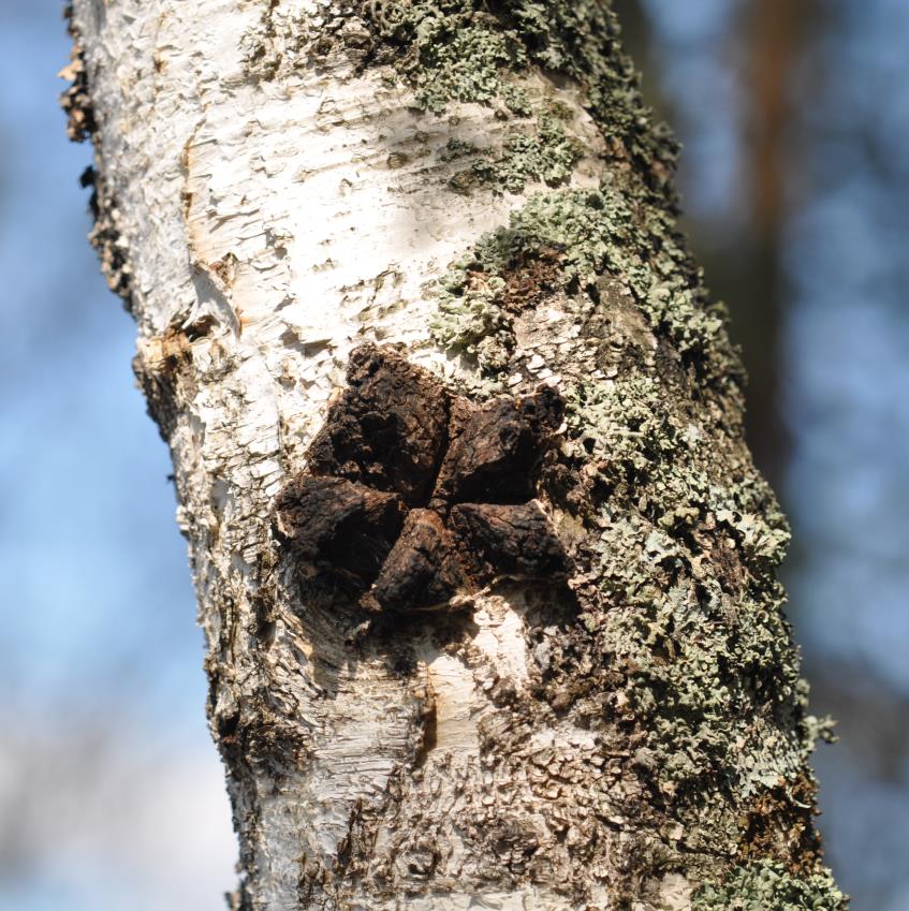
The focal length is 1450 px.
### What's the depth of the spot at column 135, row 15 in this frame (centimetres)?
48.3 cm

### I want to know how far the knot on trunk is from the camera. In centimetres, please.
40.3 cm

### What's the range from the camera to the spot at column 380, row 428 (centimetres)?
40.0 cm

### Find the depth of the spot at column 620, row 774. In centimetres, please.
37.8 cm

### What's the depth to the spot at column 404, row 626 (centimetres)?
39.4 cm

